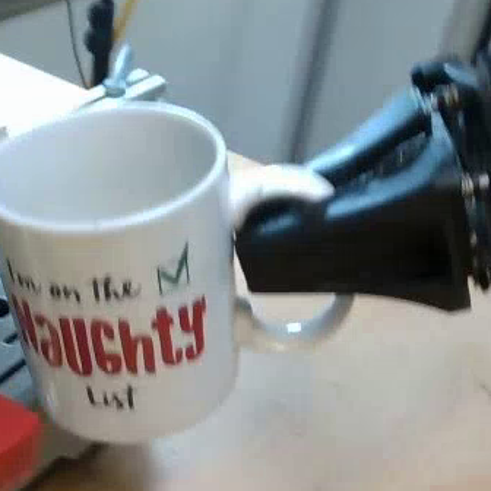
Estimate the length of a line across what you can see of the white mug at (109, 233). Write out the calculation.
True size: about 11.9 cm
Endpoints: (36, 126), (224, 401)
Apparent size = sqrt((224 - 36)^2 + (401 - 126)^2) = 333 px
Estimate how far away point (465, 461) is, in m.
0.486
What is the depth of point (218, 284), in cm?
29.4
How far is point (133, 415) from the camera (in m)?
0.312
